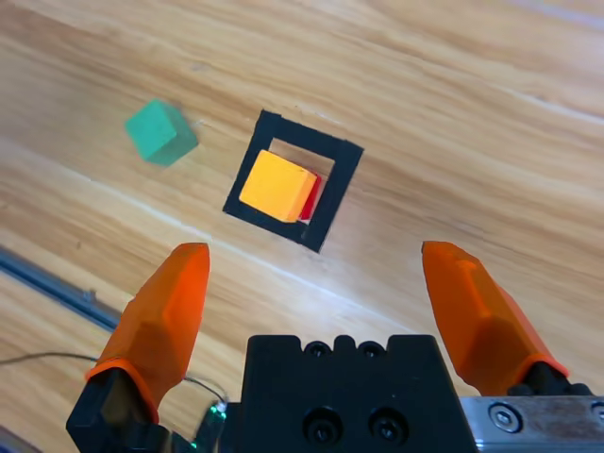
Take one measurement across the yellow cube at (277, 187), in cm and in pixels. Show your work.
Physical span: about 3.9 cm
Opposite edges: (265, 212), (290, 162)
Apparent span = sqrt((290 - 265)^2 + (212 - 162)^2) = 56 px
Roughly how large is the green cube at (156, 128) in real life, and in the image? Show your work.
Physical span: about 5.4 cm
Opposite edges: (141, 108), (178, 158)
Apparent span = sqrt((178 - 141)^2 + (158 - 108)^2) = 62 px
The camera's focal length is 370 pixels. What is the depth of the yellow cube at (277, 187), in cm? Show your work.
Depth = focal length * physical span / apparent span = 370 * 3.9 / 56 = 25.8 cm
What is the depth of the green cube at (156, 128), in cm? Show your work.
Depth = focal length * physical span / apparent span = 370 * 5.4 / 62 = 32.2 cm
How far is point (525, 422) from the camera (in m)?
0.07
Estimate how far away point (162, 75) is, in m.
0.37
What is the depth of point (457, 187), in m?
0.31
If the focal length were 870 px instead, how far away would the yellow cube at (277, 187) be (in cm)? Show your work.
Depth = focal length * physical span / apparent span = 870 * 3.9 / 56 = 60.6 cm
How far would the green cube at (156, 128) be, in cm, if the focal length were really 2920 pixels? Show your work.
Depth = focal length * physical span / apparent span = 2920 * 5.4 / 62 = 254.3 cm
